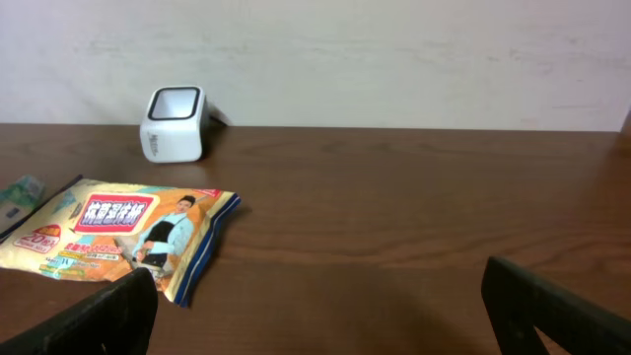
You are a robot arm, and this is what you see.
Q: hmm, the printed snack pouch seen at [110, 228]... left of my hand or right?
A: Left.
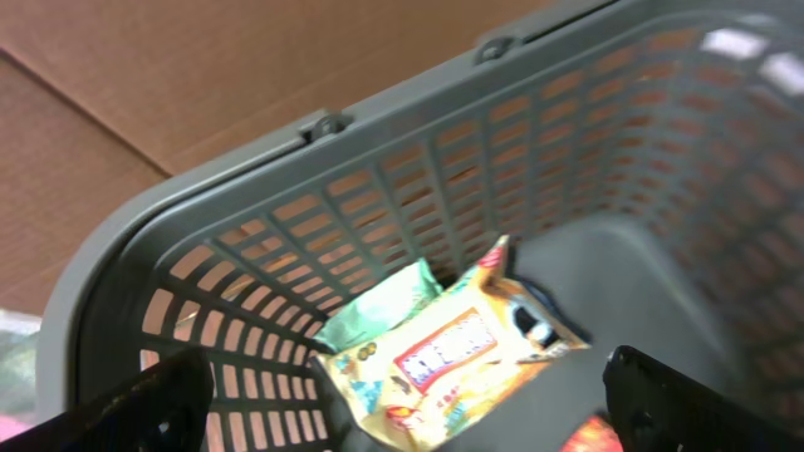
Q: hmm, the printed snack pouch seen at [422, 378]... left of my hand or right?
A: Right.
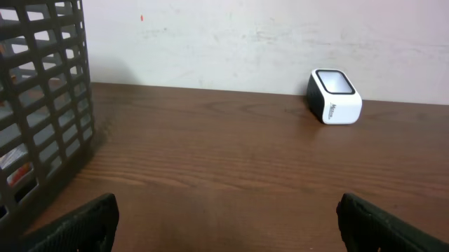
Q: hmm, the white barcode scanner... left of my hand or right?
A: Right.
